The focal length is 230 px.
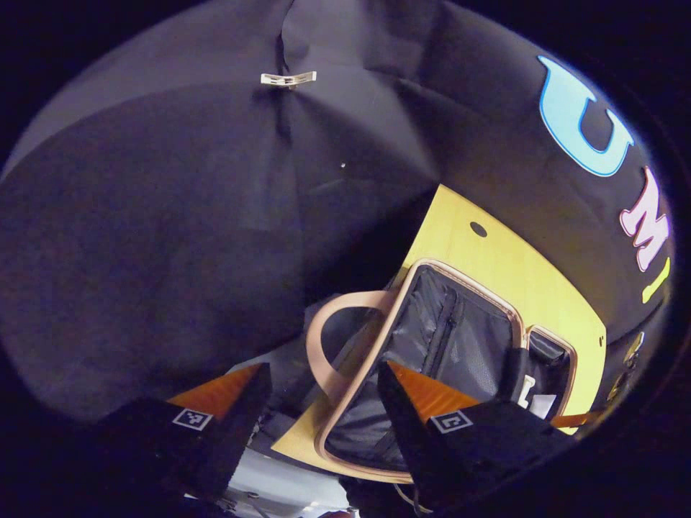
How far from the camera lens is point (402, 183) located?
635mm

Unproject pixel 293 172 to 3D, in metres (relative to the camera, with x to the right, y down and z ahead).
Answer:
(-0.105, -0.203, 0.442)

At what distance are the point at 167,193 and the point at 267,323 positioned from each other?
0.549 metres

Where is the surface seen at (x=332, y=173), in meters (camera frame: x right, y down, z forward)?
(-0.028, -0.232, 0.522)

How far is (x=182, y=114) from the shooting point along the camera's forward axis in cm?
19.9

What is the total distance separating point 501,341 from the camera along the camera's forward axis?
0.890 feet

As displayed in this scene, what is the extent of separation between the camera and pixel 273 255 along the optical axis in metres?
0.527

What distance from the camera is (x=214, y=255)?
415mm

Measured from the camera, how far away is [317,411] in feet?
0.656

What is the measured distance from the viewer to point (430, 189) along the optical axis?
2.197ft

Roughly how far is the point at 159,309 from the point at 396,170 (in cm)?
70.1

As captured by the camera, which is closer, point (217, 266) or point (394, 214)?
point (217, 266)

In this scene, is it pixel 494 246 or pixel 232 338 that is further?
pixel 232 338

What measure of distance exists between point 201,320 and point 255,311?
163mm

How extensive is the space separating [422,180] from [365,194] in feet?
0.610

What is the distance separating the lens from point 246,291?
535mm

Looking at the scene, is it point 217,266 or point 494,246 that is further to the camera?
point 494,246

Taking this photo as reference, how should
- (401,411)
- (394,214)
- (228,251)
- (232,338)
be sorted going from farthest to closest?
(394,214), (232,338), (228,251), (401,411)

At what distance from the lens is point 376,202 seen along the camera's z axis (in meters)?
0.682

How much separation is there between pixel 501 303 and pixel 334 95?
20.67 inches

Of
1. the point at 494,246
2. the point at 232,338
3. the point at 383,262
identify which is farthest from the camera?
the point at 383,262

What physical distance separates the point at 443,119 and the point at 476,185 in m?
0.233

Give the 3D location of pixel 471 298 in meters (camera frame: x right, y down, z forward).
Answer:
(0.189, 0.066, 0.310)
